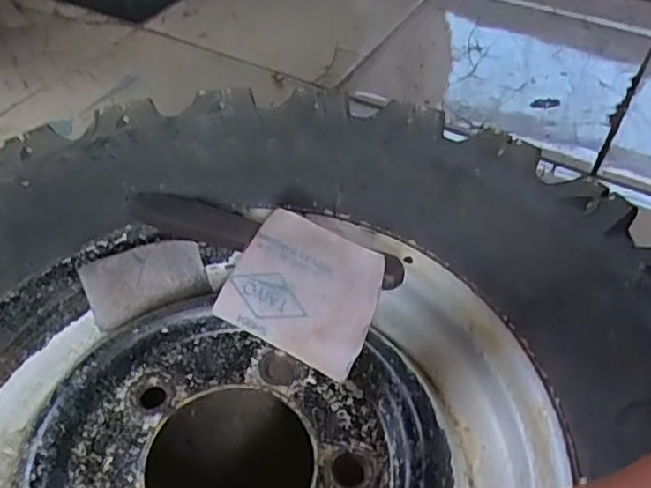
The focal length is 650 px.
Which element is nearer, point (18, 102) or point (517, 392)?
point (517, 392)

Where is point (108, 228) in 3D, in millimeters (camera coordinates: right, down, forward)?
(-186, -13, 563)

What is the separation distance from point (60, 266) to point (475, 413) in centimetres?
35.2

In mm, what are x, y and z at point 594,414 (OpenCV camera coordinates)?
(174, 110, 423)

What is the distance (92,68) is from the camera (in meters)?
1.095

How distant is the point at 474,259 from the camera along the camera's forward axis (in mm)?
513

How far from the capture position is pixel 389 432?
45.8 cm

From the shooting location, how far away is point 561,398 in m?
0.445

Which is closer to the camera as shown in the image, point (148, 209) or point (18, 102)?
point (148, 209)

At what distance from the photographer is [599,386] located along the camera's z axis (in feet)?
1.411

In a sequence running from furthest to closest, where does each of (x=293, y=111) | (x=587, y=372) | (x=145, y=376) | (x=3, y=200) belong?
1. (x=293, y=111)
2. (x=3, y=200)
3. (x=145, y=376)
4. (x=587, y=372)

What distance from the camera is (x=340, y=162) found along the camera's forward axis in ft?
1.937

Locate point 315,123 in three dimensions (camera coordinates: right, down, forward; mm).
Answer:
(-10, -115, 624)

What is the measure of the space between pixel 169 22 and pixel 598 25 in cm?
81.3

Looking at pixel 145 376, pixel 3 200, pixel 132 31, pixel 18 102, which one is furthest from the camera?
pixel 132 31

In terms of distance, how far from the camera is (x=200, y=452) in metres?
0.640

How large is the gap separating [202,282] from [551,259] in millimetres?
294

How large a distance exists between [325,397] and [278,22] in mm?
804

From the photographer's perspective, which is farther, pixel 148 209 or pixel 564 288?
pixel 148 209

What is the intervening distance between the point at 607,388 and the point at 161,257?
0.357m

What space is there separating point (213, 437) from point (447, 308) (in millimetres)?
276

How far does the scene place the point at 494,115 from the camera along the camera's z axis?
1021 millimetres

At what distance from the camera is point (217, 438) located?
63.9 centimetres
